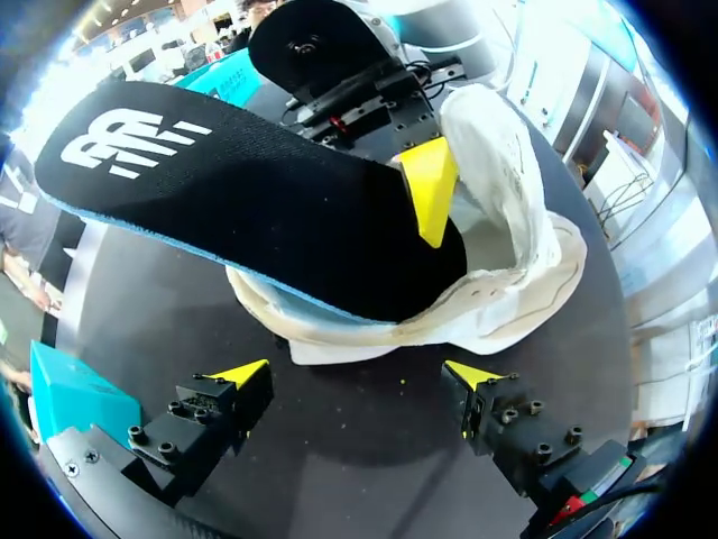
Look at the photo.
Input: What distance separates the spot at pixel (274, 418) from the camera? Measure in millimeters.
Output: 166 mm, roughly.
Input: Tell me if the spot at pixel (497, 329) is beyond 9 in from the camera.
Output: no
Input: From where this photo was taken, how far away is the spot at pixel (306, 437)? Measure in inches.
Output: Approximately 6.2 in.
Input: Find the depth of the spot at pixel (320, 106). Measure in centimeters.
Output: 11.5 cm.
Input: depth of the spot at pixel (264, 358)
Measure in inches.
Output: The spot at pixel (264, 358) sits about 7.4 in away.
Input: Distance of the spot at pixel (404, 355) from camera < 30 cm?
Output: yes
